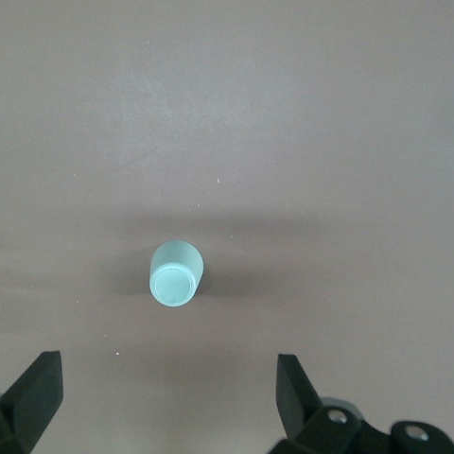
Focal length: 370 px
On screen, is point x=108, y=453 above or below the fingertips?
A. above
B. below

B

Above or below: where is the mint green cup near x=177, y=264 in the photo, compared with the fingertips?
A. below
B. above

B

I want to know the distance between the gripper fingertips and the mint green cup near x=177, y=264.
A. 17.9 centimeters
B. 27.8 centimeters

B

